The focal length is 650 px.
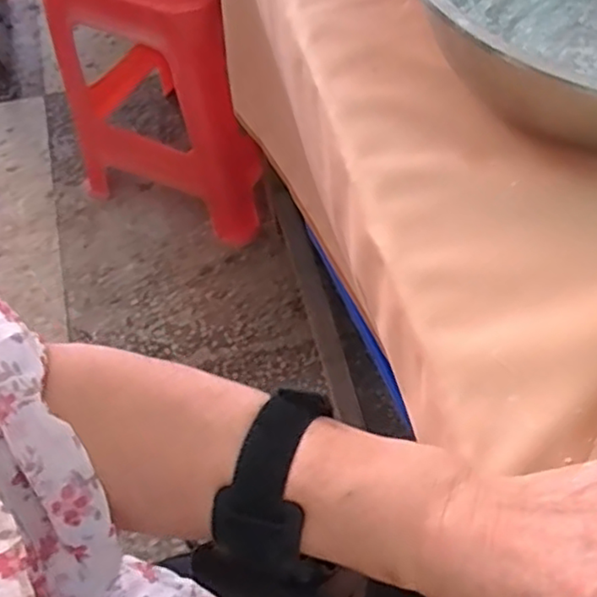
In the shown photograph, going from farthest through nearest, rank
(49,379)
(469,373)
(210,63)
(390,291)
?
1. (210,63)
2. (390,291)
3. (469,373)
4. (49,379)

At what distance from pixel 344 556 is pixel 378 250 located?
0.707 ft

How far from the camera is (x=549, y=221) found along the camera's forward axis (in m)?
0.420

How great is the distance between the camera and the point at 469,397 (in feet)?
1.173

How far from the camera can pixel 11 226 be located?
1389 millimetres

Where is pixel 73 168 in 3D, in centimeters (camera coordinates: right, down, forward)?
(-46.9, -27.8, 145.5)

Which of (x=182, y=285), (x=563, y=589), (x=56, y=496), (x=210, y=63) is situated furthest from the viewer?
(x=182, y=285)

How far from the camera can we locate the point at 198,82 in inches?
43.07

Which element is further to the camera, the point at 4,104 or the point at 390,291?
the point at 4,104

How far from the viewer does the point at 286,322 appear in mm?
1235

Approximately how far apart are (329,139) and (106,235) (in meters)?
0.954

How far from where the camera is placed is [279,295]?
1246 mm

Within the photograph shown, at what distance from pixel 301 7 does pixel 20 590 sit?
1.627ft

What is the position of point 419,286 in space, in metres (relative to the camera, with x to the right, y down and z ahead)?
(0.076, -0.007, 0.400)

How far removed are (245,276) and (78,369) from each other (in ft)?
3.272

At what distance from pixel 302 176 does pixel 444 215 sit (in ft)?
1.384

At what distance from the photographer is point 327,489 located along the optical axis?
0.806 feet

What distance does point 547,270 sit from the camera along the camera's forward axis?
0.399 metres

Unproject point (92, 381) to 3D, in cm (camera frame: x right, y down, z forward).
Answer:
(-8.2, 3.3, 27.8)

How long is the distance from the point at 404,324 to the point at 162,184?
102.8cm

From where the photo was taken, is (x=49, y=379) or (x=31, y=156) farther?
(x=31, y=156)

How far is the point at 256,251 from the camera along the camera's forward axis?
130.5cm

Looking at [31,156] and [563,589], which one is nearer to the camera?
[563,589]
